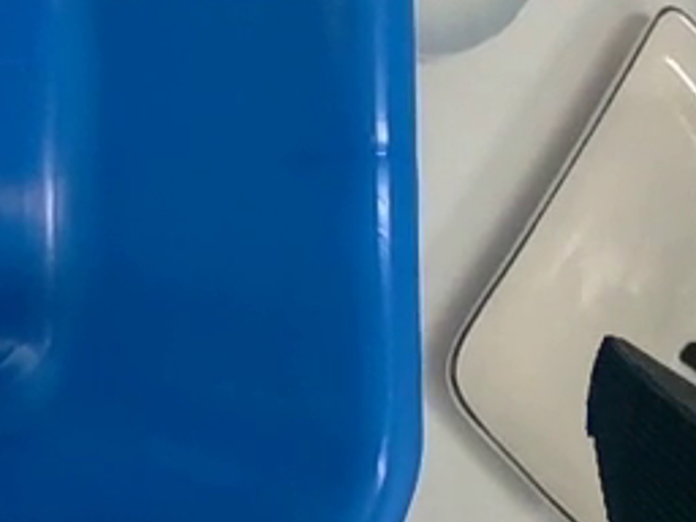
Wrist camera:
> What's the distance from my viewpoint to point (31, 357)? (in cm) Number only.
36.0
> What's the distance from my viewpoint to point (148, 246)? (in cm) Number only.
34.0
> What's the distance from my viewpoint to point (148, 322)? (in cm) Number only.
34.0
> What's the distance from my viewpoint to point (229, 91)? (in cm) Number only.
30.9
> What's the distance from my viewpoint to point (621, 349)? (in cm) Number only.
14.0
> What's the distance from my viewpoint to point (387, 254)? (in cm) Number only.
27.3
